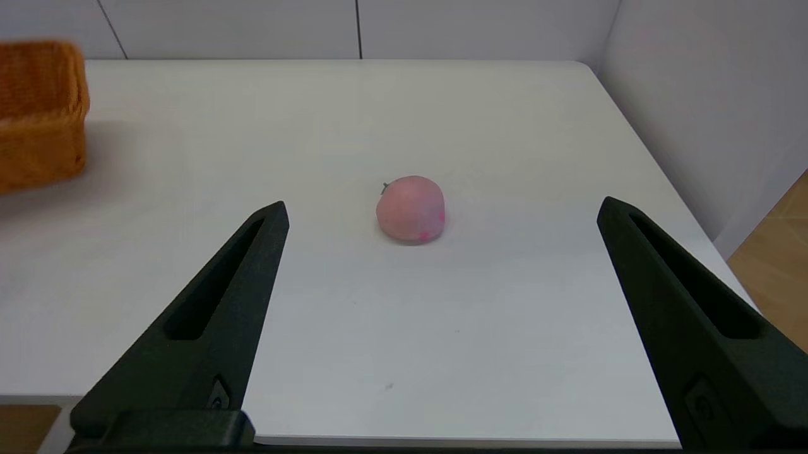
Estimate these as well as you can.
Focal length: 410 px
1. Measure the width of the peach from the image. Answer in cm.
6.1
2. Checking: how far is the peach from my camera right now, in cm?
34.0
